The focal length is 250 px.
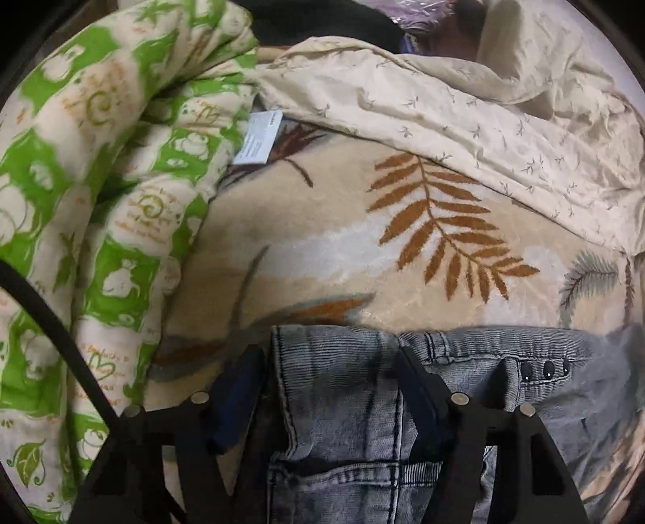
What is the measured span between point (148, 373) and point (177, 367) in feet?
0.077

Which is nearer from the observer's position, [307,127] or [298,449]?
[298,449]

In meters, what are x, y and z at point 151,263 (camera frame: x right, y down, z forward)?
(-0.094, -0.011, 0.108)

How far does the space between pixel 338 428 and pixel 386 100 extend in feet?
0.790

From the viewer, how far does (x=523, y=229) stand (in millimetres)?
172

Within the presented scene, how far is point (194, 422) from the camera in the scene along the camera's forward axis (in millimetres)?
60

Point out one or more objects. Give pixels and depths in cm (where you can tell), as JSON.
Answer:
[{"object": "black cable", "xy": [53, 327]}, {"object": "beige leaf-print blanket", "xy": [322, 241], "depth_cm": 15.0}]

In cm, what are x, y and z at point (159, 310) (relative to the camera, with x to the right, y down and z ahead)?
(-9.3, 1.5, 11.4)

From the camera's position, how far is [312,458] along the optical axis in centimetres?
9.7

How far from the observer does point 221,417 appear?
0.065 metres

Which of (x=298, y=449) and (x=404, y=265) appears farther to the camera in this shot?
(x=404, y=265)

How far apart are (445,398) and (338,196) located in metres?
0.137

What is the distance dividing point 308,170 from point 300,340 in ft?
0.405

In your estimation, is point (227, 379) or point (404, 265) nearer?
point (227, 379)

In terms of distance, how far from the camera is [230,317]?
13.1 cm

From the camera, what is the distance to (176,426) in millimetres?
57

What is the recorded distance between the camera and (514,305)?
148 mm

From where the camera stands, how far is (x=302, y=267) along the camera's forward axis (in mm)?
143
